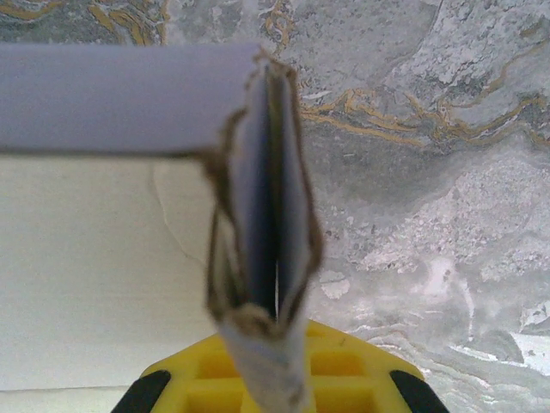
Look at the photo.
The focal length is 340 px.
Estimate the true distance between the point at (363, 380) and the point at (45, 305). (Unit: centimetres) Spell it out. Thirteen centimetres.
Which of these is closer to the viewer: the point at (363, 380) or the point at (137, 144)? The point at (363, 380).
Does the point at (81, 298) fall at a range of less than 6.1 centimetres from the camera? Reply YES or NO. NO.
